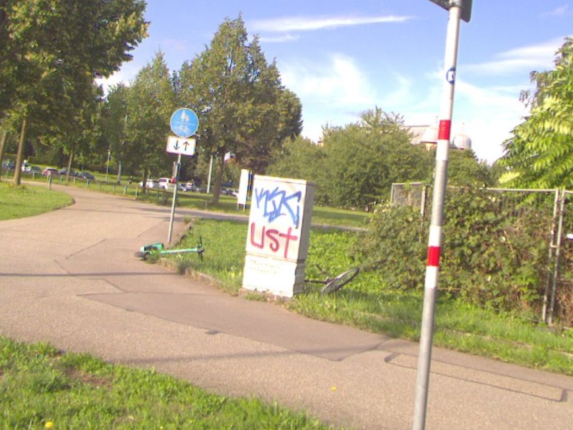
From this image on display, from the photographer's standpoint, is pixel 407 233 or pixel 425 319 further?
pixel 407 233

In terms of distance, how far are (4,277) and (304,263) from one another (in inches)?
149

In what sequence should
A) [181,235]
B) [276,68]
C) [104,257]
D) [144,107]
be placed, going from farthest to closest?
[144,107] → [276,68] → [181,235] → [104,257]

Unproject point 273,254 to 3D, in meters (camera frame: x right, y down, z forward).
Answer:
(-0.16, 0.49, 8.35)

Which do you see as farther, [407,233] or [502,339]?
[407,233]

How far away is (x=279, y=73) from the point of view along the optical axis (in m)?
30.8

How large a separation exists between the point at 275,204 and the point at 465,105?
5170mm

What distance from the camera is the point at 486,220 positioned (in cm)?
1003

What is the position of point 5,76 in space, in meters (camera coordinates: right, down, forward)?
(-8.73, -4.14, 20.10)

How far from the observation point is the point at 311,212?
8.34 meters

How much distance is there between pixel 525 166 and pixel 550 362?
4589mm

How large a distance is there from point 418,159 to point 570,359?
55.2 metres

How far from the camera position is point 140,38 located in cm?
1737

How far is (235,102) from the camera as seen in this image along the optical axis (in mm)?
29397

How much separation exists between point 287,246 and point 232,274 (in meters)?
1.22

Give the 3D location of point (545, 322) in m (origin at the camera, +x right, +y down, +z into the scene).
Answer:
(3.48, 1.39, 8.78)

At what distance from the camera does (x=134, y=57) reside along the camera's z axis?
60.3 ft

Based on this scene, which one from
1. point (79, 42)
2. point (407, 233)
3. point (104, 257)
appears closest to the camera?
point (104, 257)

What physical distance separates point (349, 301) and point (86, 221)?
10.0 metres

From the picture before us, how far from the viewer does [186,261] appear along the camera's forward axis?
33.1 feet

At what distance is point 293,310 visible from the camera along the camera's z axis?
7.76 m

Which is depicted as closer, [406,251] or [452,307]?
[452,307]

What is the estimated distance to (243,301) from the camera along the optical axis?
26.7 ft
